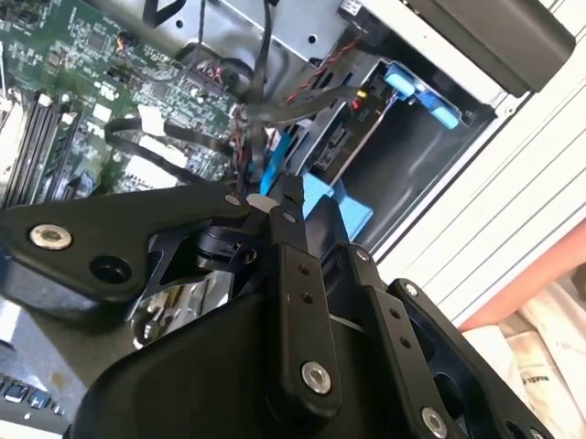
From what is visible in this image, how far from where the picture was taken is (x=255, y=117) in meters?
0.157

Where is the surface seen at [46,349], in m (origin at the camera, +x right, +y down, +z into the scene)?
(-0.042, 0.022, 0.061)

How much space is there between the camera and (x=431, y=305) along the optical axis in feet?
0.366

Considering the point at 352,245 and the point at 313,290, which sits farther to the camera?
the point at 352,245

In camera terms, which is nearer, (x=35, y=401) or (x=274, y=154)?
(x=274, y=154)

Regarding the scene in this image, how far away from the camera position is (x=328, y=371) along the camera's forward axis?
0.067 meters

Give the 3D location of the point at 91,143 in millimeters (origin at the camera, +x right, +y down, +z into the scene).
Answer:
(-185, -70, 330)

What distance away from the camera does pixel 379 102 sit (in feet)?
0.618

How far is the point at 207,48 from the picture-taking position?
309 millimetres

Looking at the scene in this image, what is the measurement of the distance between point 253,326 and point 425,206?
0.538 feet

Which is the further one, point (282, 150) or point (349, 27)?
point (282, 150)

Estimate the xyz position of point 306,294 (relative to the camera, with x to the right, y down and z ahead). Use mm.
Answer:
(3, 18, 85)

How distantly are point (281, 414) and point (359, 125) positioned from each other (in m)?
0.171

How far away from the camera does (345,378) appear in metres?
0.076

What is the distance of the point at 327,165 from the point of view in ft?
0.705

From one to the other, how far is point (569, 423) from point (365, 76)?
640 millimetres

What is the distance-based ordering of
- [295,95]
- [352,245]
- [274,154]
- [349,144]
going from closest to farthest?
[352,245], [349,144], [274,154], [295,95]

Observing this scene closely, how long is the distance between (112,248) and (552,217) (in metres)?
0.498

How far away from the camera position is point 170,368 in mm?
61

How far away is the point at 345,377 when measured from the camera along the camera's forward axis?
76 mm

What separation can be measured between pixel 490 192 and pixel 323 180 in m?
0.277

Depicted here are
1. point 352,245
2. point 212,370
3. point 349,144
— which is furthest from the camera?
point 349,144

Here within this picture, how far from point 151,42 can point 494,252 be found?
0.444 metres
